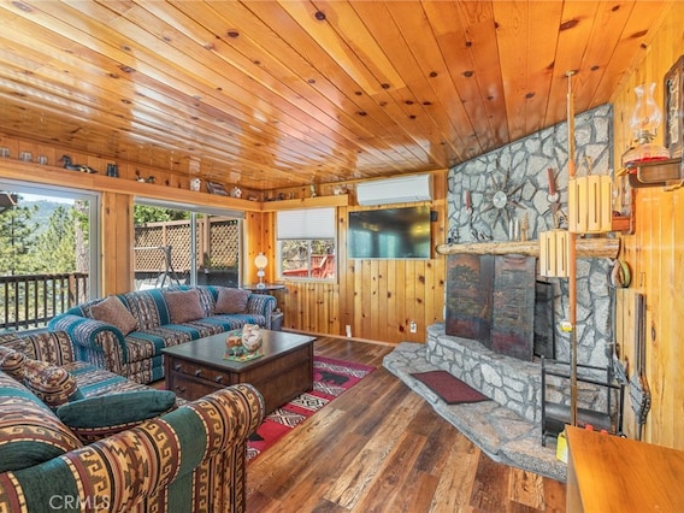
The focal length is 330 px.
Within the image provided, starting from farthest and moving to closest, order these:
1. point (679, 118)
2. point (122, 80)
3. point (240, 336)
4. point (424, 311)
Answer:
point (424, 311), point (240, 336), point (122, 80), point (679, 118)

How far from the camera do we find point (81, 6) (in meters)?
1.37

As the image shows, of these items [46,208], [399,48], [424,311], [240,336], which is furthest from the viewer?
[424,311]

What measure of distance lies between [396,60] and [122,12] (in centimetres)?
124

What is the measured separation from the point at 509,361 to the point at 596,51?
2104 millimetres

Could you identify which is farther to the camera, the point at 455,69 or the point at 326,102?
the point at 326,102

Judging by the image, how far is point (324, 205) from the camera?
5.03 m

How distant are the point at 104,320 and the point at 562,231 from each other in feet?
12.3

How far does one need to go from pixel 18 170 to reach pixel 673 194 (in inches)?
180

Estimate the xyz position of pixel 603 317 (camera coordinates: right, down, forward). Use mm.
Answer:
(1812, 421, 2272)

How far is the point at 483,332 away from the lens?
10.2 ft

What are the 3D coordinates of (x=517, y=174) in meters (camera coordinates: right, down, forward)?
(1.65, -0.77, 3.11)

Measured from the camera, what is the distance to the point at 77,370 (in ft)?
8.01

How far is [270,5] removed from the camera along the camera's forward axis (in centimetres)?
135

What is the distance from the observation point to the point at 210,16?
4.65 ft

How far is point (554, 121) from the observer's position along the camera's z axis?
258 cm

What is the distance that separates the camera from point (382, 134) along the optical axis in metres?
2.90

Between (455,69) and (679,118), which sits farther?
(455,69)

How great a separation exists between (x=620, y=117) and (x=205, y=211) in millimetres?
4763

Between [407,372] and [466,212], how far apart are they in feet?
6.27

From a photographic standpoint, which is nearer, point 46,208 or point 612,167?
point 612,167

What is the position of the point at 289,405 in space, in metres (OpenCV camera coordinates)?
(-0.44, 1.26, 2.85)

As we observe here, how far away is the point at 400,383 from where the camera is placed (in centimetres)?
330
